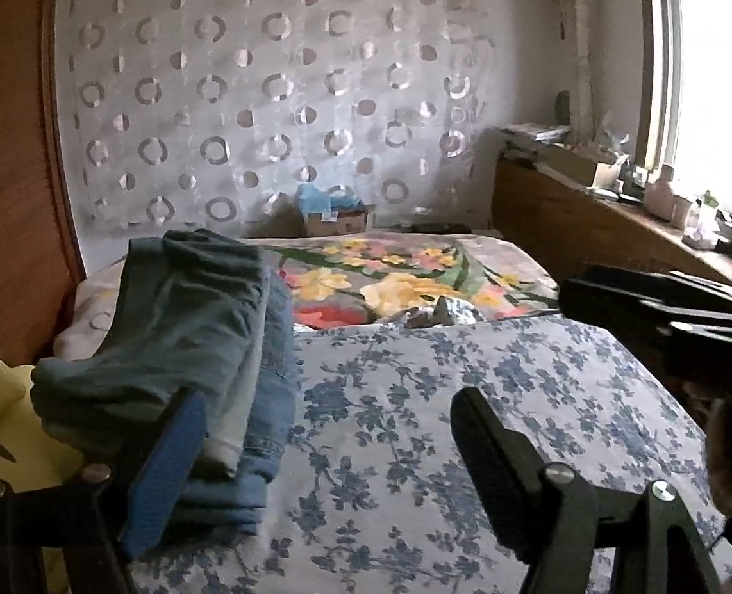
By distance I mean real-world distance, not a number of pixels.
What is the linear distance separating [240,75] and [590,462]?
1937 millimetres

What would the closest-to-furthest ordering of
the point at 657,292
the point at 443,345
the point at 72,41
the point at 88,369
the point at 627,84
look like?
the point at 657,292
the point at 88,369
the point at 443,345
the point at 72,41
the point at 627,84

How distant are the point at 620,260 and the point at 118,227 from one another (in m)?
2.402

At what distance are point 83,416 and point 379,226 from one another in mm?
2016

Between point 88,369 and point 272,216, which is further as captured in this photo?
point 272,216

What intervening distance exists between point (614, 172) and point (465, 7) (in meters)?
1.135

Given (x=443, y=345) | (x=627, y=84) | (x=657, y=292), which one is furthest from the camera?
(x=627, y=84)

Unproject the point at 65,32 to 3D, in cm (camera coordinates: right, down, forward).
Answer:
(-144.3, -133.2, 119.8)

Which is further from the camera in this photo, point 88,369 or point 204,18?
point 204,18

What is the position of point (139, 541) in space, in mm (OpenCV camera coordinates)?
(-46, 52, 61)

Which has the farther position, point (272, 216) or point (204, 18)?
point (272, 216)

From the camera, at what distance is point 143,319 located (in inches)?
10.81

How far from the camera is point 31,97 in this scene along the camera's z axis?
0.643m

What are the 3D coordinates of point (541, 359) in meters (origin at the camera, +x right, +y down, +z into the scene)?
(0.225, 0.078, 0.466)

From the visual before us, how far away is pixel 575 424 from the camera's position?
1.207 feet

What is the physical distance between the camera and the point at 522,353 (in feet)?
1.561

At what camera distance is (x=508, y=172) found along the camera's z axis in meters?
2.043

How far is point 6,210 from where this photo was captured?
61.1 centimetres

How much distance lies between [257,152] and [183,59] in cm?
61.8

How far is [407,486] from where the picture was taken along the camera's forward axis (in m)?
0.301

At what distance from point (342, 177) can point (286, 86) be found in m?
0.556

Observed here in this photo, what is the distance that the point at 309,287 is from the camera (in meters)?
1.089

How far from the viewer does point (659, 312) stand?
0.140 meters
